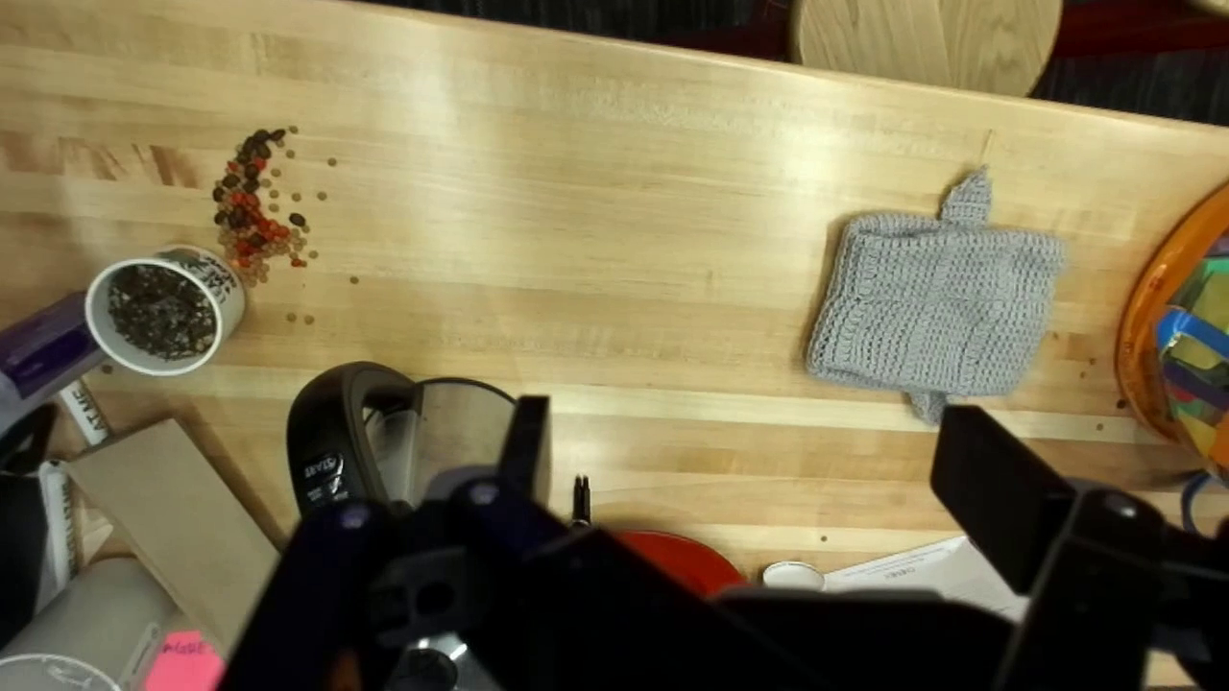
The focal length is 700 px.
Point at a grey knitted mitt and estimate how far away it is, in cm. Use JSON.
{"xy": [946, 302], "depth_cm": 57.6}
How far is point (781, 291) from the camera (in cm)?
57.6
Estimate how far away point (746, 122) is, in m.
0.520
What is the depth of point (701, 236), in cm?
54.9
